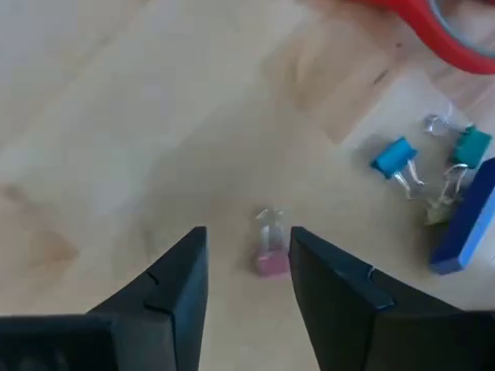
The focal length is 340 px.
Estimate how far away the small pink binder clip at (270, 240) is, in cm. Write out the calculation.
Actual span ≈ 2.6 cm
Edges: (270, 208), (270, 276)
Span in the image = 276 - 208 = 68 px
Depth = focal length * actual span / span in the image = 340 * 2.6 / 68 = 13.0 cm
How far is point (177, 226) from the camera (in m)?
0.122
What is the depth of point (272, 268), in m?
0.126
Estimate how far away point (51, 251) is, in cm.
11.5
